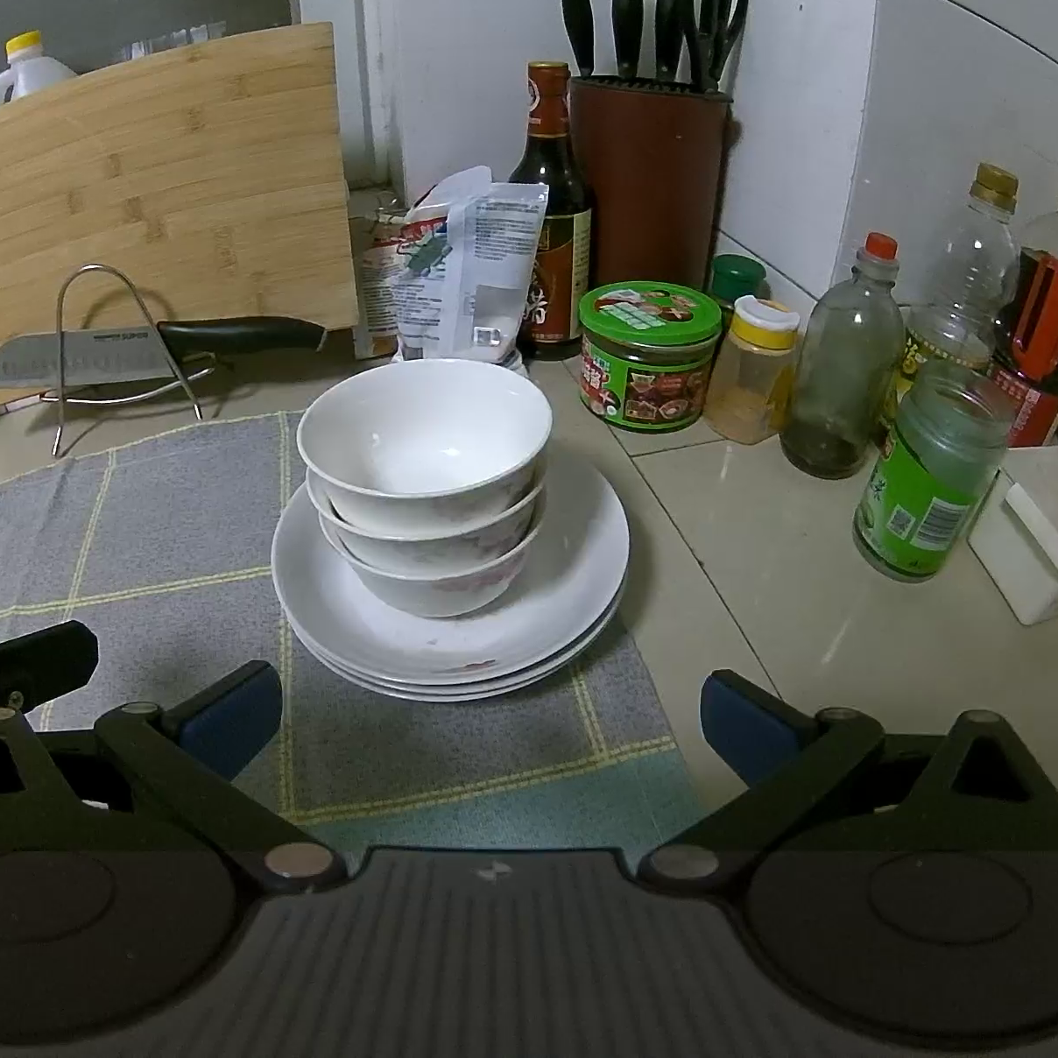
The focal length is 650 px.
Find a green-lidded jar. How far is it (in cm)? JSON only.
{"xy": [649, 336], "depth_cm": 40.0}
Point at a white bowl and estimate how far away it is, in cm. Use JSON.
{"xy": [426, 447], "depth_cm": 32.0}
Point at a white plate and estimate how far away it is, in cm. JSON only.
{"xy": [576, 566], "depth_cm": 33.1}
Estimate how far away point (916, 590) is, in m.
0.343
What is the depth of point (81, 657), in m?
0.147
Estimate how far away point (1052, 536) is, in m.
0.271
